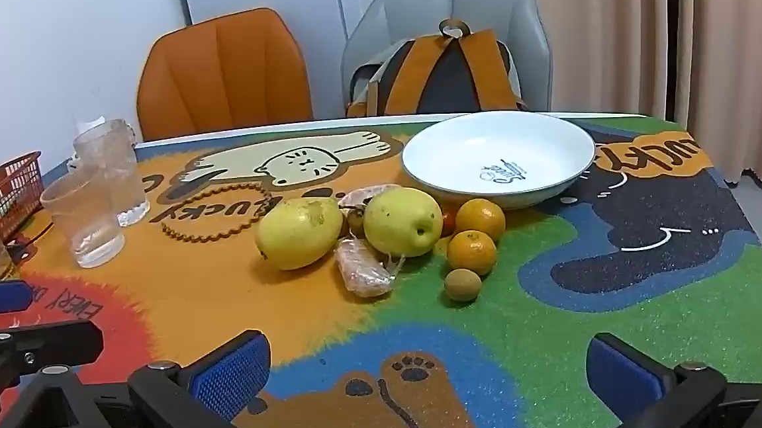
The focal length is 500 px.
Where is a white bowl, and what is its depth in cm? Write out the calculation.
Location: (516, 160)
Opposite edges: (402, 160), (592, 160)
Size in pixels = 592 - 402 = 190 px
Real size: about 20.1 cm
Distance from the camera = focal length * real size / size in pixels = 500 * 20.1 / 190 = 52.9 cm
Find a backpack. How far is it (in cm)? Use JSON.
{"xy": [457, 71], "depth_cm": 95.3}
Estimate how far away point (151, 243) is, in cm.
51.5
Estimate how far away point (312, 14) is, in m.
1.26
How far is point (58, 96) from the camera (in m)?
0.87
